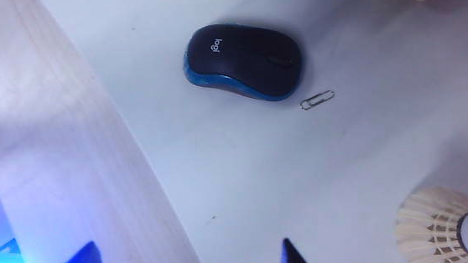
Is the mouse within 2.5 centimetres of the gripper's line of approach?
No
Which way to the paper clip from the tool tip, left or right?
Right
